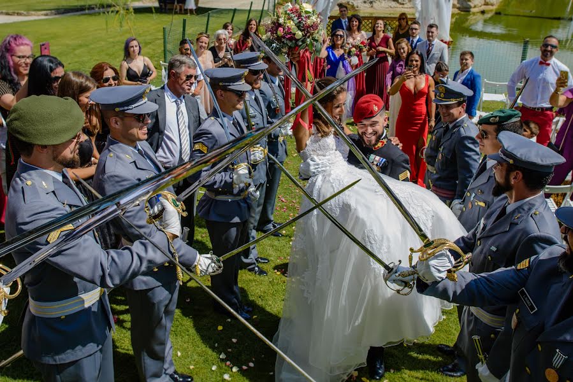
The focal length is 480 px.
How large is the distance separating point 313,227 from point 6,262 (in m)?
3.52

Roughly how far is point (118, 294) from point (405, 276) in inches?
134

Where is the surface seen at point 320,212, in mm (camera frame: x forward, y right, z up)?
(3742, 262, -165)

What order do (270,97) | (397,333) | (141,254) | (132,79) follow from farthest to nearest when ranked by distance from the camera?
1. (132,79)
2. (270,97)
3. (397,333)
4. (141,254)

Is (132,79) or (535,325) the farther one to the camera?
(132,79)

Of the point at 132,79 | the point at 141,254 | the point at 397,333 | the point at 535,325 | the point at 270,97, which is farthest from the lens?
the point at 132,79

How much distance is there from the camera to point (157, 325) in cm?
347

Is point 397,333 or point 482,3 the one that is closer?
point 397,333

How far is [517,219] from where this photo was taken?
2822 millimetres

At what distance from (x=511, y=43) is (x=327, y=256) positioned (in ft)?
73.2

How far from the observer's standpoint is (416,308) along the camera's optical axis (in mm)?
3621

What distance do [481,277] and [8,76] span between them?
209 inches

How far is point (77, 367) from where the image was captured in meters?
2.78

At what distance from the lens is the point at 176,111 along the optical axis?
4926 mm

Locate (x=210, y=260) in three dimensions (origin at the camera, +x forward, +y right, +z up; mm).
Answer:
(3230, -512, -463)

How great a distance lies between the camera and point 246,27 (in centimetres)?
996

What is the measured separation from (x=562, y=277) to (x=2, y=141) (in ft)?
17.4

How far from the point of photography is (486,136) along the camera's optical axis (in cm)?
418

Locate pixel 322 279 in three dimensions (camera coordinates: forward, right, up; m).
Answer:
(3.67, 0.28, -0.67)

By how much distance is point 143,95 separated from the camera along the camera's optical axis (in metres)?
3.32

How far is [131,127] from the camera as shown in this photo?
10.6ft

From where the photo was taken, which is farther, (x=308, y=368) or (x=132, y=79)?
(x=132, y=79)

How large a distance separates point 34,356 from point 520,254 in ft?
9.16
